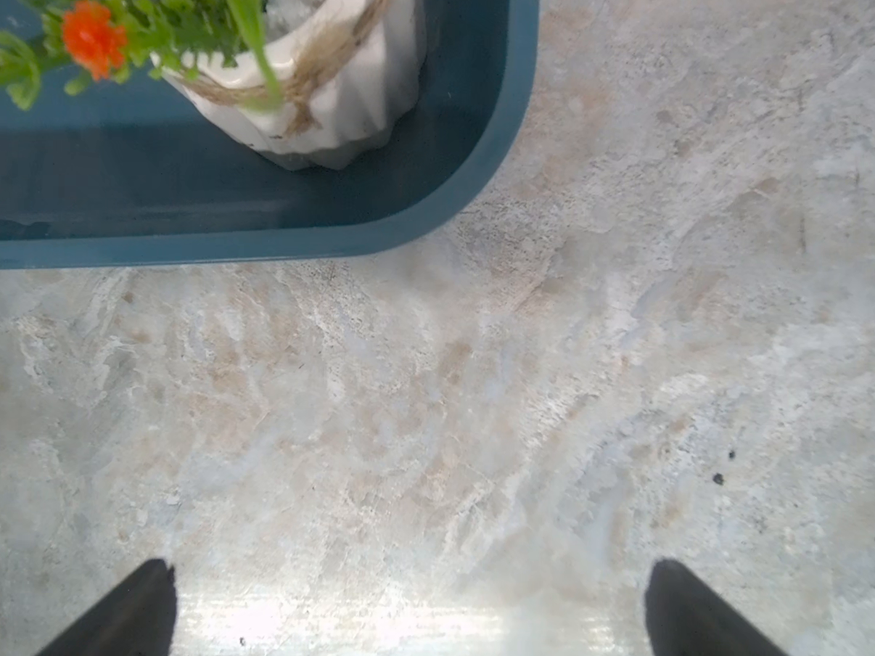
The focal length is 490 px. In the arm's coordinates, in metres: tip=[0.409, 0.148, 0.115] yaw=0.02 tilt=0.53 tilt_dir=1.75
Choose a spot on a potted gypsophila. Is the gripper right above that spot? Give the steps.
Potted gypsophila: pixel (305, 95)
Where the gripper would land: (449, 458)
Offset right in the picture ≈ -0.037 m
Offset up in the picture ≈ 0.109 m
Picture right, in the arm's axes = (cos(yaw), sin(yaw)) = (cos(0.02), sin(0.02)) = (1.000, 0.020)
Picture up, in the arm's axes = (-sin(yaw), cos(yaw)) = (-0.020, 1.000)
Move = offset right × picture right + offset up × picture up = -0.037 × (1.000, 0.020) + 0.109 × (-0.020, 1.000) = (-0.039, 0.108) m
New position = tip + move = (0.409, 0.148) + (-0.039, 0.108) = (0.370, 0.256) m
Distance to move = √((-0.039)² + 0.108²) = 0.115 m
Lined up (within 0.02 m)? 0.115 ≥ 0.02, so no
